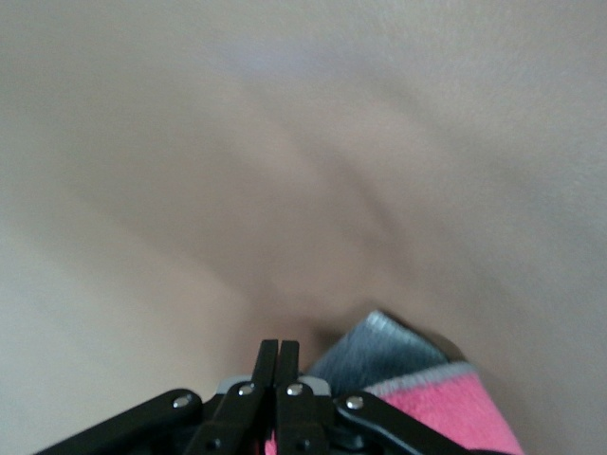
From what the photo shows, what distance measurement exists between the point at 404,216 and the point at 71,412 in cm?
30.7

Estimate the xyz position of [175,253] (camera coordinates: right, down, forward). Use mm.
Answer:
(-72, 14, 202)

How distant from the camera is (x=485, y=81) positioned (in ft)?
0.423

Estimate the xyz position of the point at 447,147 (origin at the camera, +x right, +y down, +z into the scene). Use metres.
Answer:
(0.054, -0.031, 0.141)

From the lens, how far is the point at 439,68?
0.132 m

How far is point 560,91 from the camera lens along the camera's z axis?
0.123 m

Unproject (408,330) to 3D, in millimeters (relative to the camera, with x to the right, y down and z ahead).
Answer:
(48, 47, 171)

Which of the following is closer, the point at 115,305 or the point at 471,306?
the point at 471,306

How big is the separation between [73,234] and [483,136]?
226mm

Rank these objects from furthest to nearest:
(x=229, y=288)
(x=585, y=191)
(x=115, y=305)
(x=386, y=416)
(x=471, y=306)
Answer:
1. (x=115, y=305)
2. (x=229, y=288)
3. (x=471, y=306)
4. (x=585, y=191)
5. (x=386, y=416)

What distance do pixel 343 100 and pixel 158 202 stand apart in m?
0.110

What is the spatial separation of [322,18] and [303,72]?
0.020m

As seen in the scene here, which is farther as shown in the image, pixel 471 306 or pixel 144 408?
pixel 471 306

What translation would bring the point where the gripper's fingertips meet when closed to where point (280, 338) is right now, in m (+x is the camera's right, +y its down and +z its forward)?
(-0.003, 0.000, 0.036)

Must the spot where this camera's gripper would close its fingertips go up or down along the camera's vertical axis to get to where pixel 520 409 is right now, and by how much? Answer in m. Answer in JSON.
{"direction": "down", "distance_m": 0.024}

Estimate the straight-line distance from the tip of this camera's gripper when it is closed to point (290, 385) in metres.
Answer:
0.046

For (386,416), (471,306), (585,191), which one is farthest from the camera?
(471,306)

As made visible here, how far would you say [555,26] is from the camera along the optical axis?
118 mm

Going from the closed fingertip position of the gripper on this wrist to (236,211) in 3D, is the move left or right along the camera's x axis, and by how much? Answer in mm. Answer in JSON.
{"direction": "left", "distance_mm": 23}

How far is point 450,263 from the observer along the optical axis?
156mm

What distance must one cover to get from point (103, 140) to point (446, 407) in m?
0.207

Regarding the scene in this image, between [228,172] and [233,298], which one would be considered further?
[233,298]

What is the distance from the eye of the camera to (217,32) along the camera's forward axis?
15.2cm

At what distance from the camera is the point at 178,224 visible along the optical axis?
0.637 feet

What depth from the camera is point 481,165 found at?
0.456 ft

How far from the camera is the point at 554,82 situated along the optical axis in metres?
0.123

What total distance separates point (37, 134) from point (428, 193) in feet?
0.681
